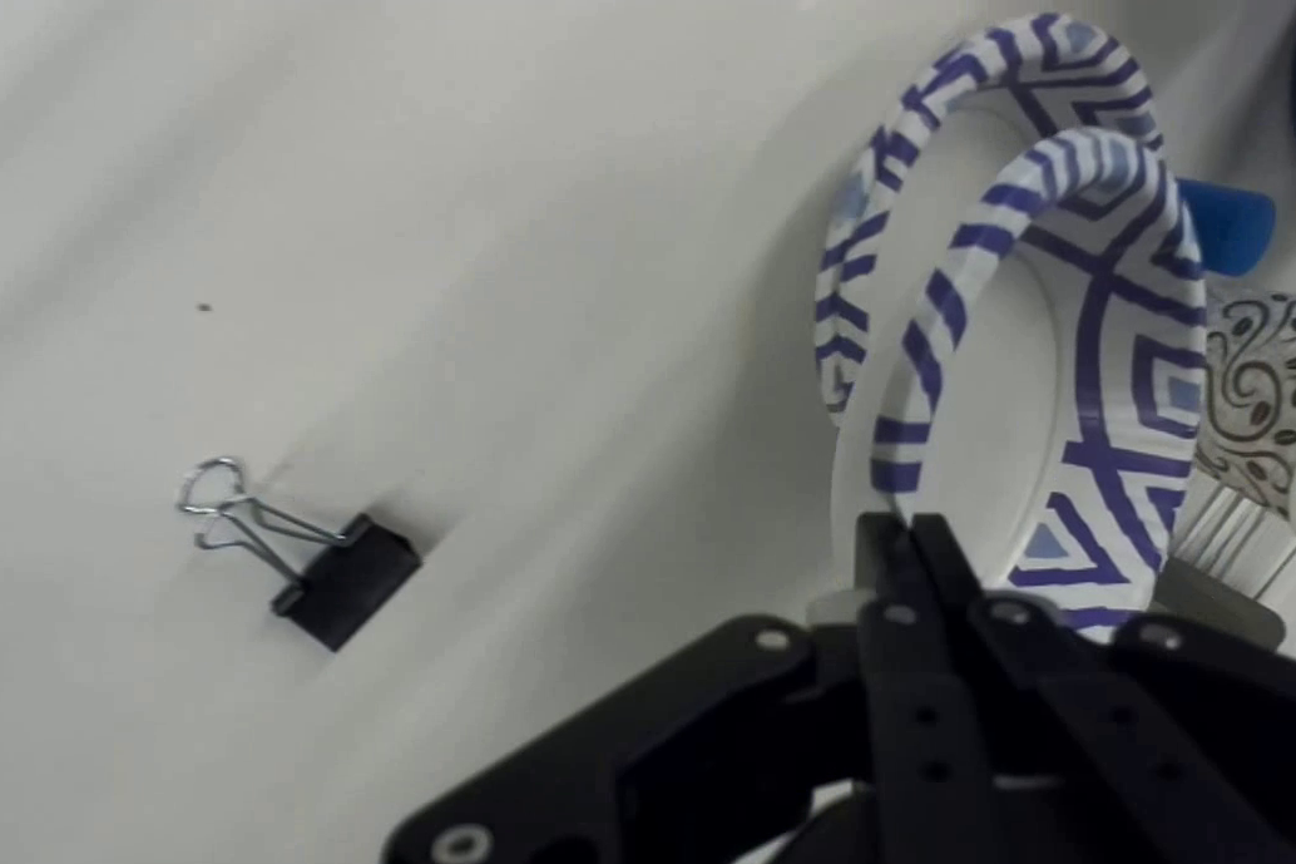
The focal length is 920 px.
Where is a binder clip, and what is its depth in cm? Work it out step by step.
Position in the image: (331, 597)
Endpoints: (188, 475), (383, 603)
Apparent size = sqrt((383 - 188)^2 + (603 - 475)^2) = 233 px
Actual size: about 5.5 cm
Depth = focal length * actual size / apparent size = 920 * 5.5 / 233 = 21.7 cm
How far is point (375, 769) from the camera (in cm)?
28.0
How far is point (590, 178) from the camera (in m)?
0.24
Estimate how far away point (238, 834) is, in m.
0.26
